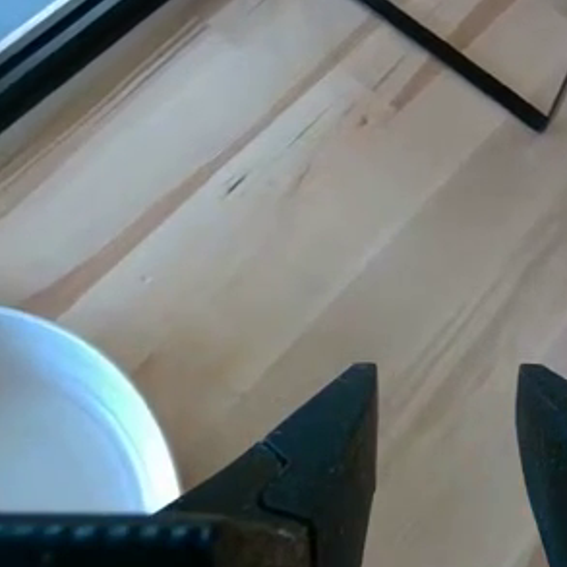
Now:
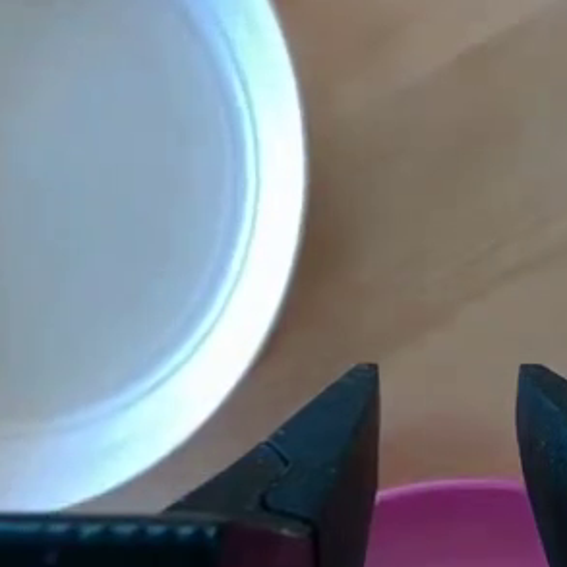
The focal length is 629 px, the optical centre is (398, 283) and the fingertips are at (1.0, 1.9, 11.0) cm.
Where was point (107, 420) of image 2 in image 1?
out of view
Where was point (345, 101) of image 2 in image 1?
[200, 424]
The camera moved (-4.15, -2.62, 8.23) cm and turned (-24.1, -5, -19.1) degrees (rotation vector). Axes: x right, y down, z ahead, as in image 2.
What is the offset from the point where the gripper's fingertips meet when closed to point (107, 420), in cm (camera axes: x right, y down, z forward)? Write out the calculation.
Same point in image 1: out of view, so can't triangulate
Depth: about 19.7 cm
Right of the camera = (x - centre x) * depth / focal length = (107 - 398) * 19.7 / 629 = -9.1 cm
Down from the camera = (y - centre y) * depth / focal length = (420 - 283) * 19.7 / 629 = 4.3 cm
Offset = (right, down, depth) - fingertips = (-9.1, 4.3, 19.7) - (1.0, 1.9, 11.0) = (-10.1, 2.4, 8.7) cm
Would closing now pinch that exact spot? no
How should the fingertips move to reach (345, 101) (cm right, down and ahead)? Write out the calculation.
Same point in image 1: (200, 424)
Lens distortion: small
Without the rotation = (200, 424) rotated by (24.1, 5, 19.1) degrees = (266, 96)
Parallax in x = 266 - 345 = -79 px
Pixels from centre = 266 - 398 = -132 px
Depth = (focal length * move right - pixels from centre * move ahead) / parallax = (629 * (-4.15) - (-132) * 8.23) / (-79) = (-2610.35 - (-1086.36)) / (-79) = -1523.99 / (-79) = 19.3 cm
Right of the camera = (x - centre x) * depth / focal length = (345 - 398) * 19.3 / 629 = -1.6 cm
Down from the camera = (y - centre y) * depth / focal length = (101 - 283) * 19.3 / 629 = -5.6 cm
Offset = (right, down, depth) - fingertips = (-1.6, -5.6, 19.3) - (1.0, 1.9, 11.0) = (-2.6, -7.5, 8.3) cm
Would closing now pinch that exact spot? no
